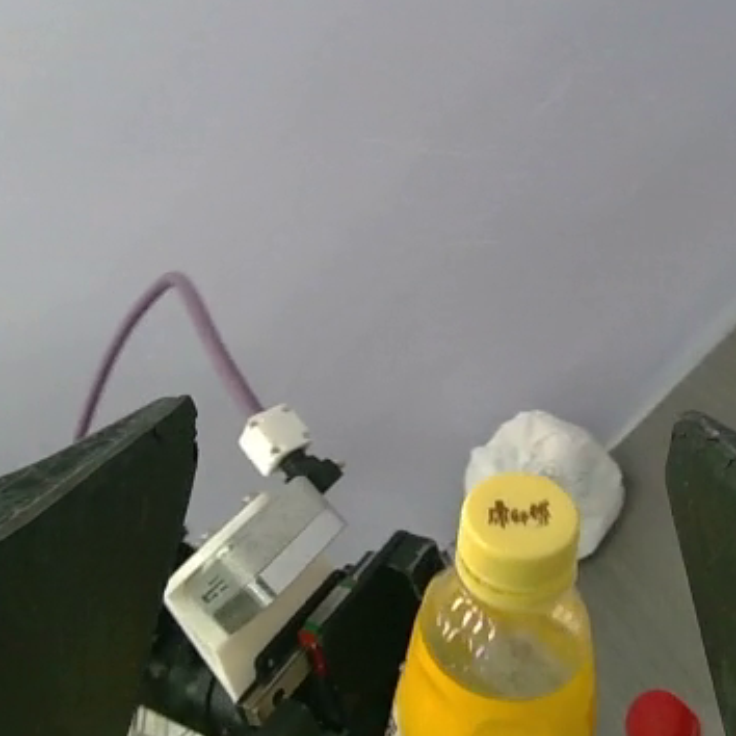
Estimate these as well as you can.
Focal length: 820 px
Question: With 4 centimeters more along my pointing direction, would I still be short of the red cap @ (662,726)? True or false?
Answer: false

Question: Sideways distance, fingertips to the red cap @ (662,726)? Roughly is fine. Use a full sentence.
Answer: Relative to the jaws, the side-to-side position of the red cap @ (662,726) is 11 centimeters to the right.

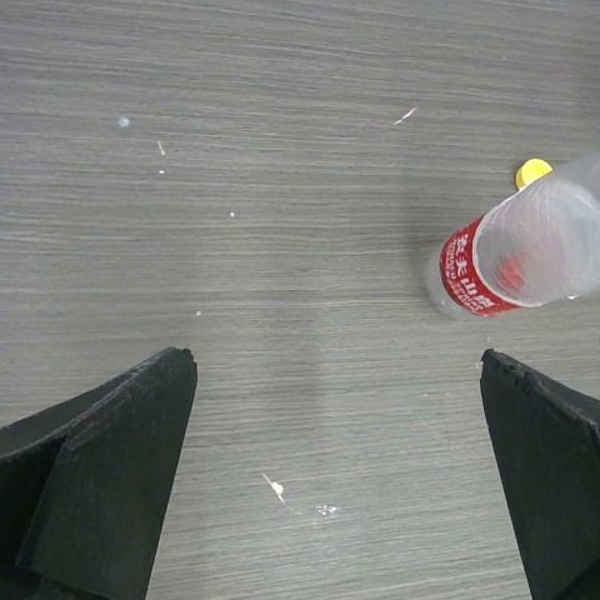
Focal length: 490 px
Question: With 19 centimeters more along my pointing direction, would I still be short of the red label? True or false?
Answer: false

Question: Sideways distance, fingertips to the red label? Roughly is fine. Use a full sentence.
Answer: Relative to the jaws, the side-to-side position of the red label is 7 centimeters to the right.

